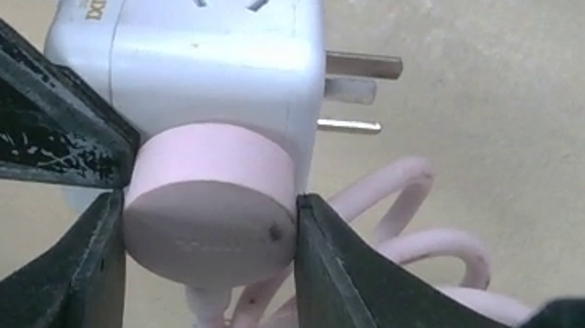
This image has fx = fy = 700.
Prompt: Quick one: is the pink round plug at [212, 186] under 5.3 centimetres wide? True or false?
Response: true

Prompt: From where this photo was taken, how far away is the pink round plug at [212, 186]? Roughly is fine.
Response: 13 centimetres

